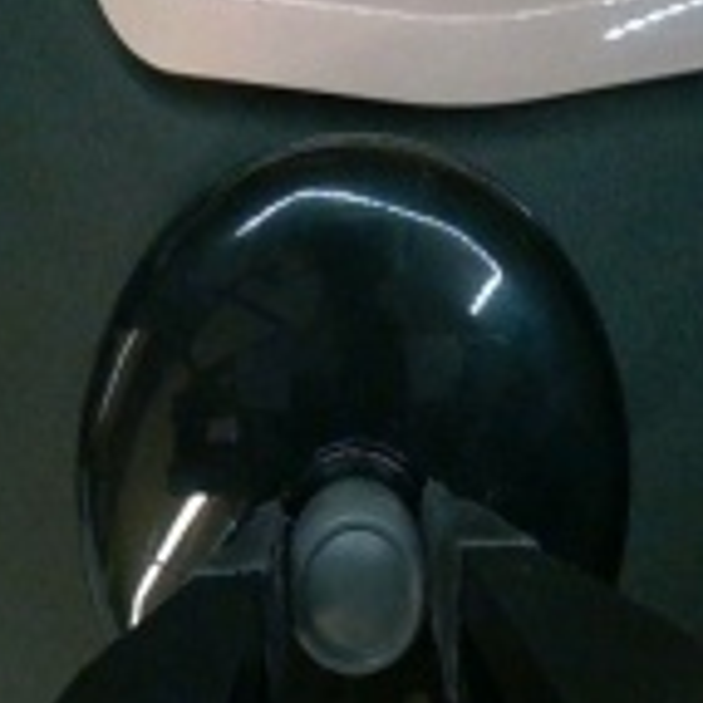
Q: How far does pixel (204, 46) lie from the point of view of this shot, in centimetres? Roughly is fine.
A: 17 cm.
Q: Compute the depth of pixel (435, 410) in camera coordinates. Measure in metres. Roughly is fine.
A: 0.15 m.
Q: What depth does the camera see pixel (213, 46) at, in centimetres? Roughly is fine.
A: 17 cm.
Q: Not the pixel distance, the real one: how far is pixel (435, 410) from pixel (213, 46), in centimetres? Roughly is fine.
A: 8 cm.
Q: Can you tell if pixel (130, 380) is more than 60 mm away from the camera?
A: Yes.
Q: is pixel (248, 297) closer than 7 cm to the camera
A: No.
